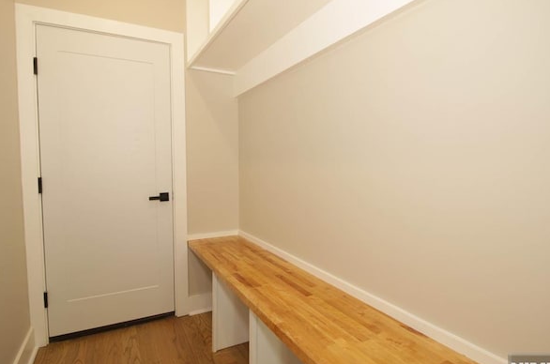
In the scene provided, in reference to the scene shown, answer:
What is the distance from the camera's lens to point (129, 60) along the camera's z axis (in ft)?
7.26

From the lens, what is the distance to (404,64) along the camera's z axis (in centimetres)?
120

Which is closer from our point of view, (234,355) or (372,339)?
(372,339)

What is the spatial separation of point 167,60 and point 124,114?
0.57 m

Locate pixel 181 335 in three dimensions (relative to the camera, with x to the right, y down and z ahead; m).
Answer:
(-0.71, 1.17, 2.20)

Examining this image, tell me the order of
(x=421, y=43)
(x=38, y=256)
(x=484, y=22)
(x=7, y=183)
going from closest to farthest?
(x=484, y=22) → (x=421, y=43) → (x=7, y=183) → (x=38, y=256)

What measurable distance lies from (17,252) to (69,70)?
127cm

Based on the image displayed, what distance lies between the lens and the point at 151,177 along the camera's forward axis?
2320 mm

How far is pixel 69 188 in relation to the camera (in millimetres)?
2079

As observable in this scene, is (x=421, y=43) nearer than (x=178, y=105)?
Yes

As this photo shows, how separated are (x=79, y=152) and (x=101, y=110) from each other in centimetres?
35

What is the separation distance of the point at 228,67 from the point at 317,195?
1.45 meters

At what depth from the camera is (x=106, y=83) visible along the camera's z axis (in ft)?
7.03

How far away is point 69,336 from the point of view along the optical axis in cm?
214

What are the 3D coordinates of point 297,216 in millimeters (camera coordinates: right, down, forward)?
(147, 221, 1889)

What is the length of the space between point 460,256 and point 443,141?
0.41m

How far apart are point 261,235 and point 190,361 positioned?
3.22 feet

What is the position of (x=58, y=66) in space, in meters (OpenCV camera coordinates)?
(-1.52, -0.81, 2.01)

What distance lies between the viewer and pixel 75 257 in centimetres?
212

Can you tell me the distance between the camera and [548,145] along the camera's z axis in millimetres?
831

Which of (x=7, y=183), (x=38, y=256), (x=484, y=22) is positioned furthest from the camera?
(x=38, y=256)

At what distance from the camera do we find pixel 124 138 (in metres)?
2.21

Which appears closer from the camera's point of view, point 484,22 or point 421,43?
point 484,22
